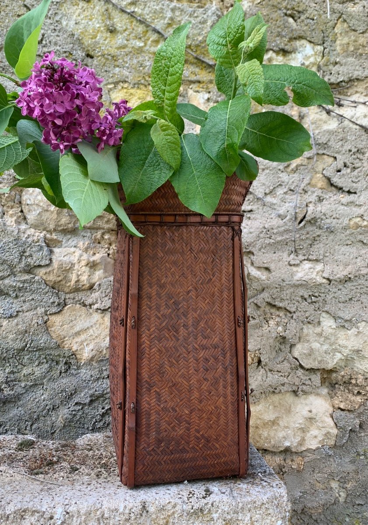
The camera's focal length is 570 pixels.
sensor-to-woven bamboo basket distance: 23.5 inches
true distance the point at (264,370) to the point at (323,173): 11.9 inches
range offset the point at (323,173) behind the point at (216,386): 9.5 inches
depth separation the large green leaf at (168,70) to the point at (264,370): 10.4 inches
